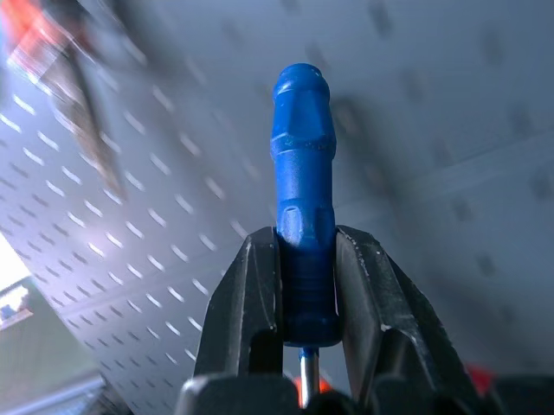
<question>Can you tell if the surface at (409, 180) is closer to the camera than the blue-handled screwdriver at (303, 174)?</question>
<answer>No.</answer>
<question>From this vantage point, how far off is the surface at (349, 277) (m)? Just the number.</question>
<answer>0.080</answer>
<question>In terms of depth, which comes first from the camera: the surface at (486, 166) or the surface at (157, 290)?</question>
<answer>surface at (486, 166)</answer>
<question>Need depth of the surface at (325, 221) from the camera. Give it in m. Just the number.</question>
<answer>0.093</answer>
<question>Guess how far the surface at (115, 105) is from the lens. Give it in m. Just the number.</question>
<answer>0.179</answer>
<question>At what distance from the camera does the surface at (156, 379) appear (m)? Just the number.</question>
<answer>0.287</answer>
